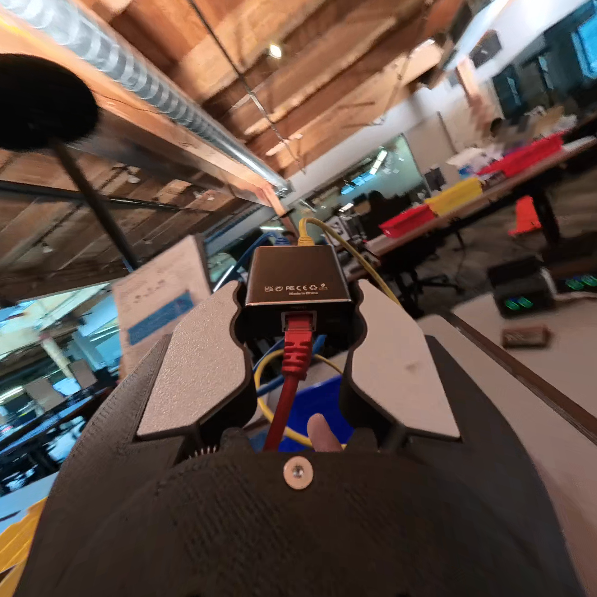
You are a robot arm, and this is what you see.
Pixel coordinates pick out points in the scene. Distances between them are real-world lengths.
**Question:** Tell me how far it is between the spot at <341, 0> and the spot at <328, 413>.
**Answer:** 4.79 m

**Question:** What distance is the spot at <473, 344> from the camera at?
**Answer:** 0.44 m

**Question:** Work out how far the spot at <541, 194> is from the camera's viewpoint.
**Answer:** 1.66 m

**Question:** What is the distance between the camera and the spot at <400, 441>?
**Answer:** 0.06 m

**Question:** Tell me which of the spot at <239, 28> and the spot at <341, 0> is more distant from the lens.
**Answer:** the spot at <341, 0>

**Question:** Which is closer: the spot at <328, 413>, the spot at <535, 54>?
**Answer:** the spot at <328, 413>

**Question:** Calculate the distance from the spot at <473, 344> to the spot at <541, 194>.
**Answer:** 1.94 m

